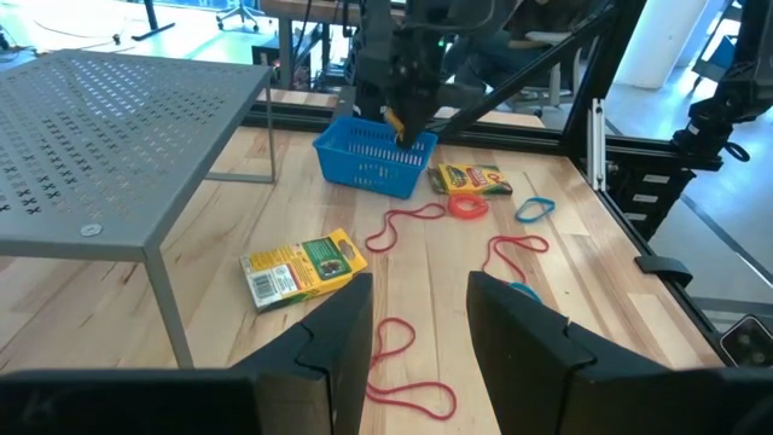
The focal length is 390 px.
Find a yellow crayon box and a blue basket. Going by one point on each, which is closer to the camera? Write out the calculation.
Yellow crayon box: pixel (294, 272), depth ≈ 39.0 cm
Blue basket: pixel (364, 162), depth ≈ 51.5 cm
Depths: 39.0 < 51.5
Closer to the camera: yellow crayon box
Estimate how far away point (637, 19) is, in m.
0.566
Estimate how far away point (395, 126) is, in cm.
51.0
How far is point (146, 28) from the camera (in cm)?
359.9
